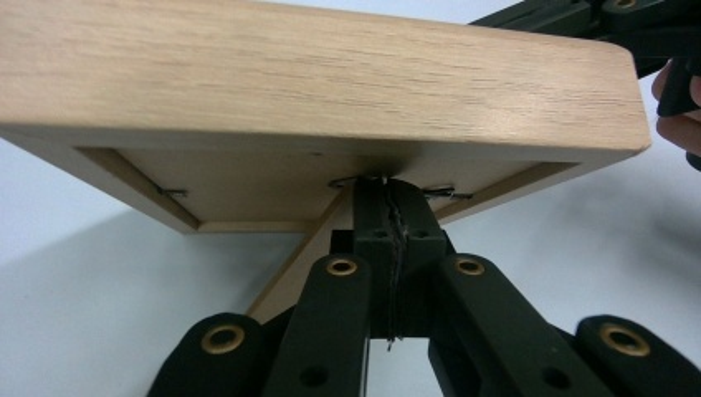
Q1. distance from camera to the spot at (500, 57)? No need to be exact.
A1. 3 in, roughly.

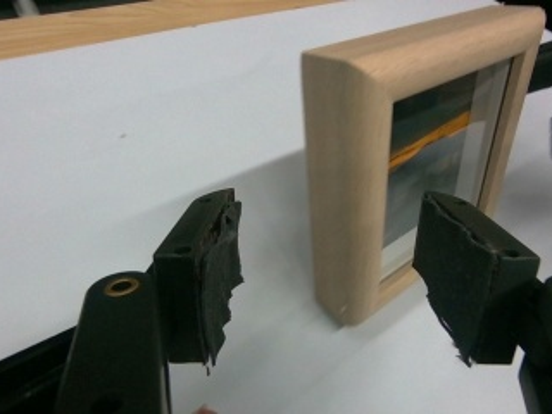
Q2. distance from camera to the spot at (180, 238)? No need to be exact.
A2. 3 in, roughly.

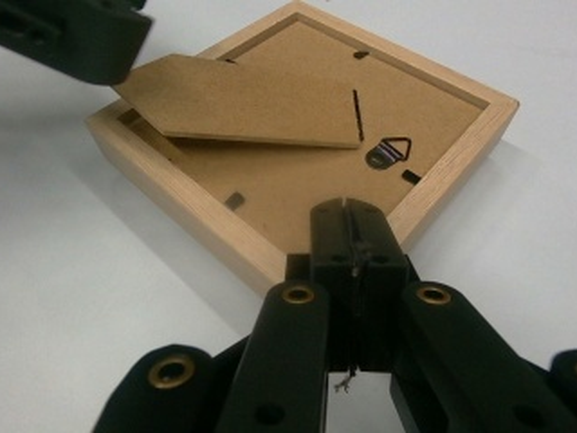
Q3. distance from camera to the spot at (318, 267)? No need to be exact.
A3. 3 in, roughly.

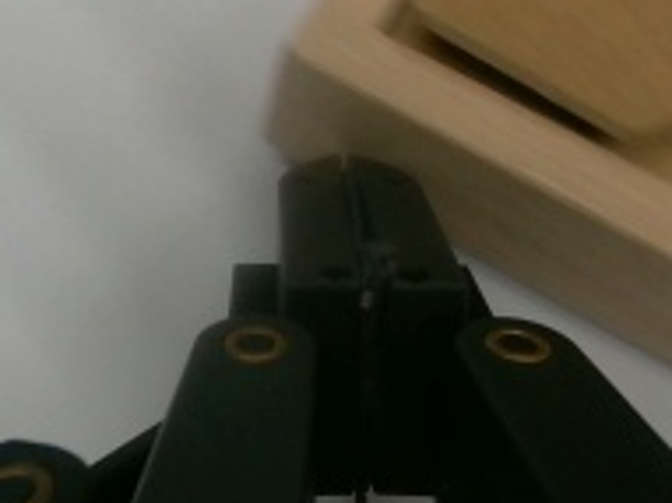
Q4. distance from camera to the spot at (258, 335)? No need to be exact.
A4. 3 in, roughly.

